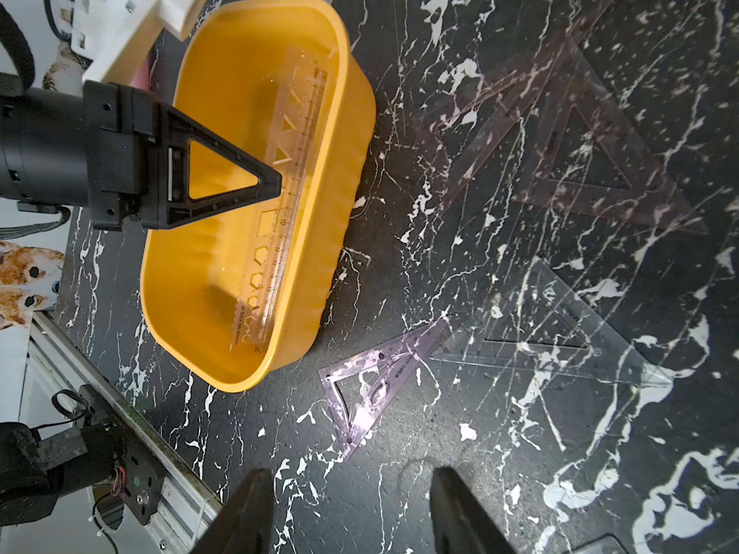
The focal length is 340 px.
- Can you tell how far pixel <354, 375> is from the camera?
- 10.4 inches
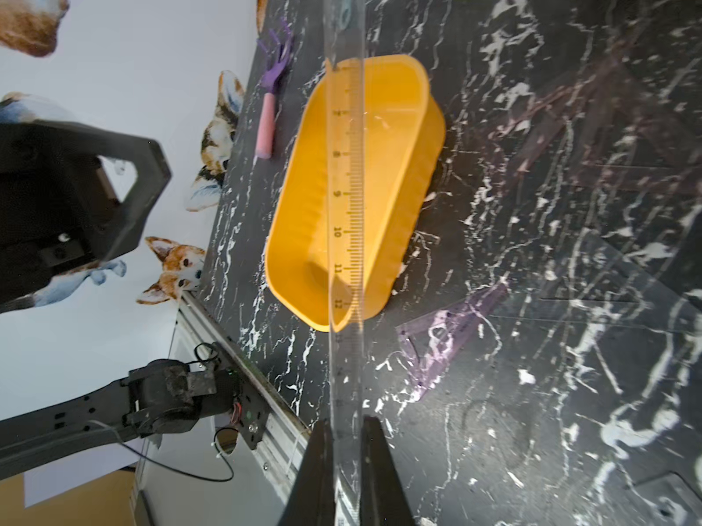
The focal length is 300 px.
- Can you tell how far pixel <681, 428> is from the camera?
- 6.9 inches
